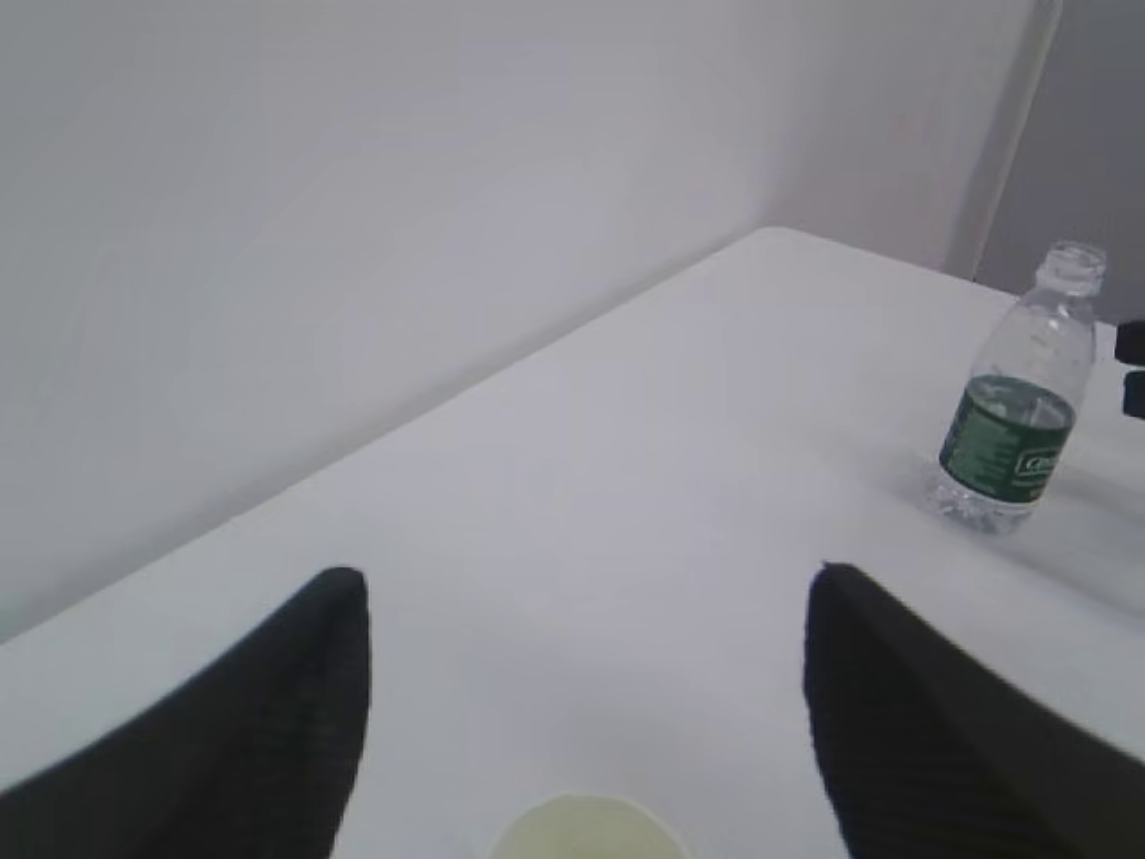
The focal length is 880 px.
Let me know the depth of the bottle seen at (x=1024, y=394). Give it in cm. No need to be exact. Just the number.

51

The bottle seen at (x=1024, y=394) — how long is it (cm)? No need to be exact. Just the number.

18

